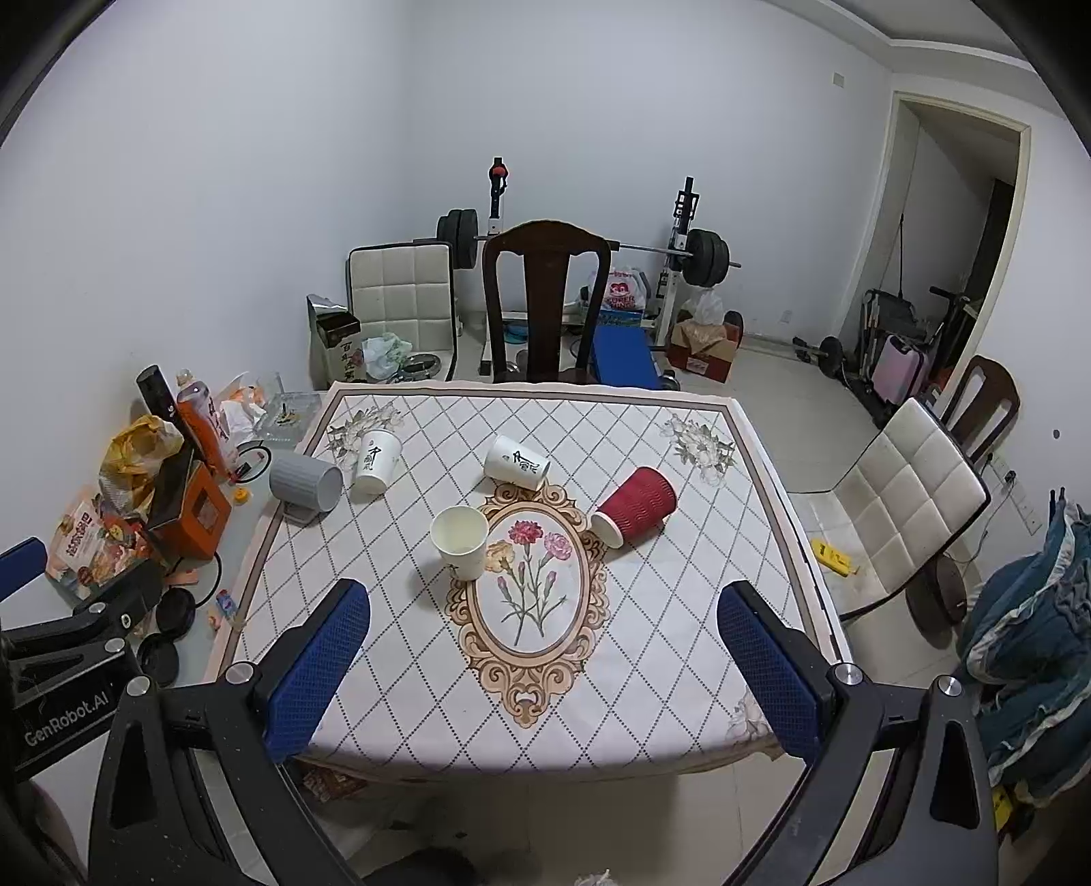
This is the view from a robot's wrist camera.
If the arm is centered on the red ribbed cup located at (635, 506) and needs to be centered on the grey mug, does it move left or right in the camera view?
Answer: Left
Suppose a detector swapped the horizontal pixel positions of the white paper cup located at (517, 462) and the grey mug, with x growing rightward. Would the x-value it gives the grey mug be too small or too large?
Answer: Too large
